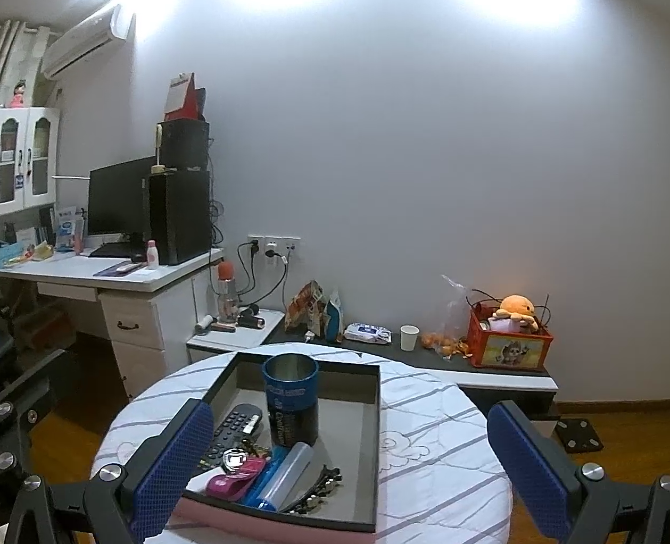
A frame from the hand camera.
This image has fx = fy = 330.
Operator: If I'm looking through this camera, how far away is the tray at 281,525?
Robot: Depth: 9.2 inches.
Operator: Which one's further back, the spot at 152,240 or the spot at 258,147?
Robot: The spot at 258,147 is further.
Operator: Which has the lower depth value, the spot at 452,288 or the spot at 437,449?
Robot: the spot at 437,449
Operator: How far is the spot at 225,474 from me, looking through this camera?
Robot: About 11.2 inches from the camera.
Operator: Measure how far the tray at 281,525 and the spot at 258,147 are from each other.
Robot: I get 55.5 inches.
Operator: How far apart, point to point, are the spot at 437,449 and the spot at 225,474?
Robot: I get 11.0 inches.
